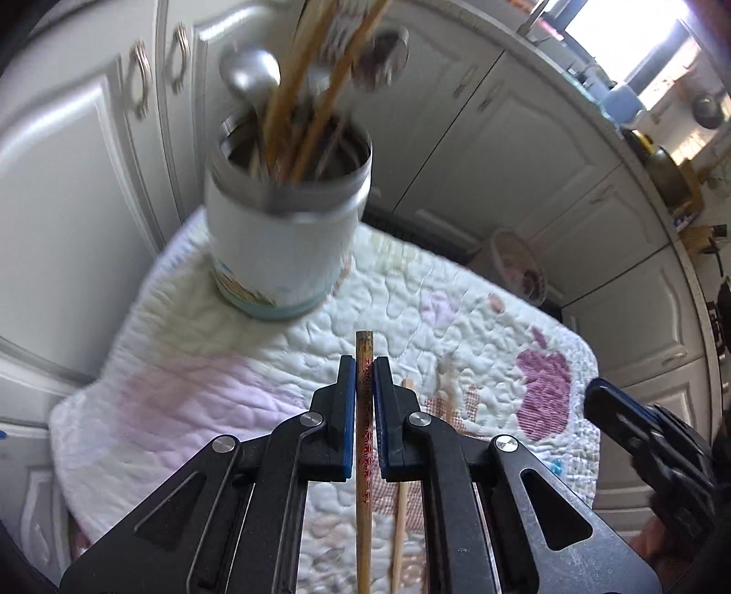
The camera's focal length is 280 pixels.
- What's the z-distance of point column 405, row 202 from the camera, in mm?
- About 882 mm from the camera.
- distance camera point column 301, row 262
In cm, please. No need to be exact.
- That's 15 cm.
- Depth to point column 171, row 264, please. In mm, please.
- 194 mm, roughly.
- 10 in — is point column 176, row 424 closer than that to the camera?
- yep
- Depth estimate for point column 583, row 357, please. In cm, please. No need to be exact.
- I'd say 33 cm.
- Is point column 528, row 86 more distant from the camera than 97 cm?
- nope
